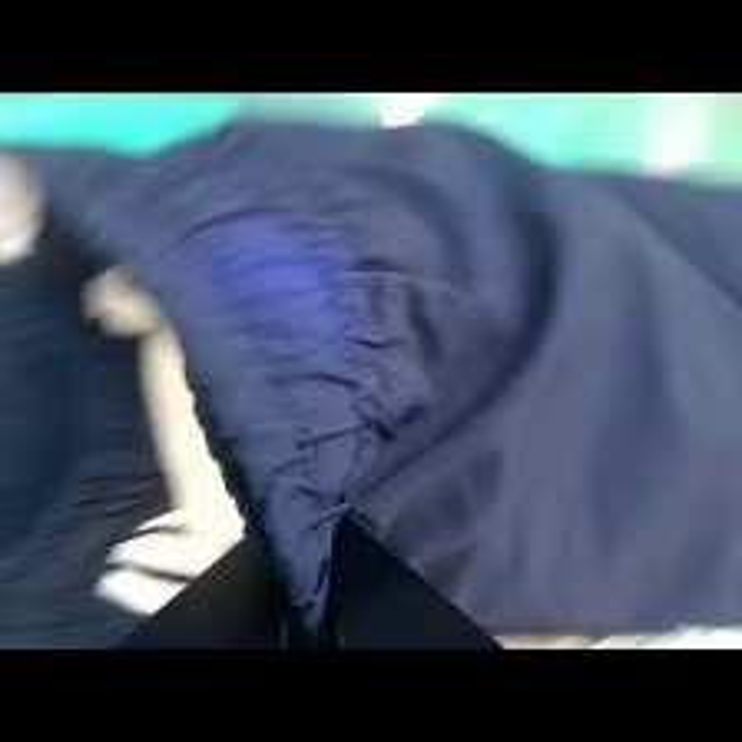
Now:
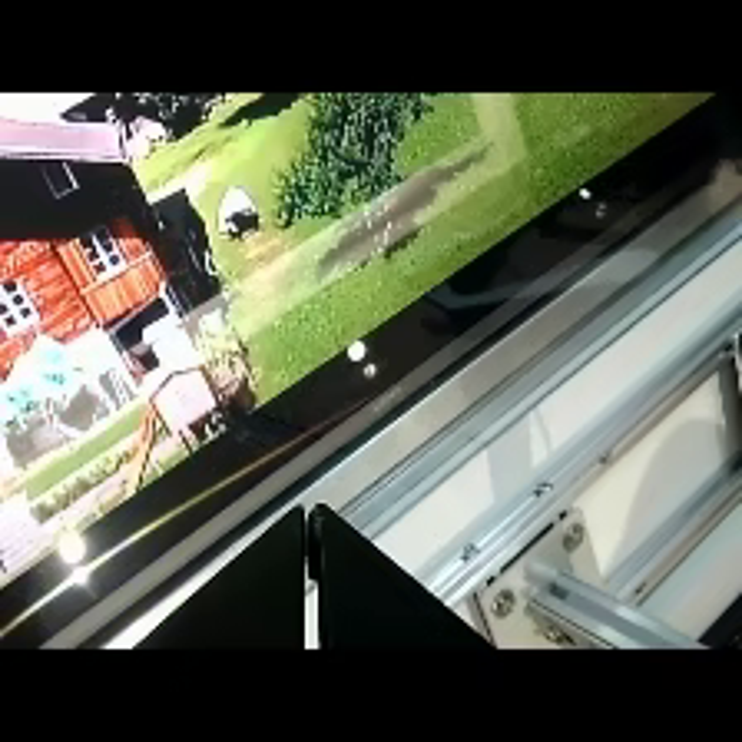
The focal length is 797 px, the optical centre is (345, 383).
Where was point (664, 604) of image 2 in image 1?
out of view
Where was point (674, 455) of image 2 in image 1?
out of view
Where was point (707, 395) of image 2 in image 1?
out of view
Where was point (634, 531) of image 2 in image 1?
out of view
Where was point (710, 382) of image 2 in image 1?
out of view
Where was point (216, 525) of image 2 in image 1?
out of view
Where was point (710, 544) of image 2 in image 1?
out of view
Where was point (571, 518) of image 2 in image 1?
out of view
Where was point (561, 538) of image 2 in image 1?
out of view
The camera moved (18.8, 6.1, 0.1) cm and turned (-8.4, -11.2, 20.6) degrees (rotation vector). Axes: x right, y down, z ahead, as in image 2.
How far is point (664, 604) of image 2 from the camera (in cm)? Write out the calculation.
Same point in image 1: out of view, so can't triangulate
Depth by eye ~ 61.3 cm
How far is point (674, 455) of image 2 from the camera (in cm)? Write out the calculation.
Same point in image 1: out of view, so can't triangulate
Depth by eye ~ 57.6 cm
